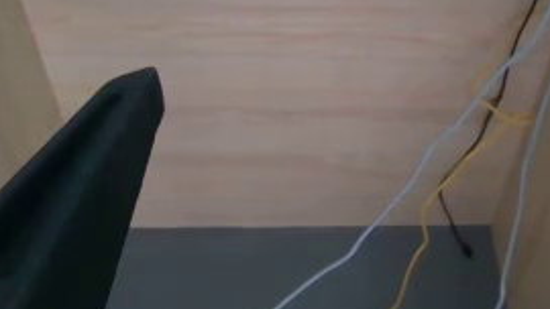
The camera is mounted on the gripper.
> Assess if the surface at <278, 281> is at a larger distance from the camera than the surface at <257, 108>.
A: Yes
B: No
A
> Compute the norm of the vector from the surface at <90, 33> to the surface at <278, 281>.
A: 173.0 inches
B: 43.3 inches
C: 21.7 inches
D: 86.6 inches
C
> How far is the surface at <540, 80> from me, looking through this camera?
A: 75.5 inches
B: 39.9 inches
B
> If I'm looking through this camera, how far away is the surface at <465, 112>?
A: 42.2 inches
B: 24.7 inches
A
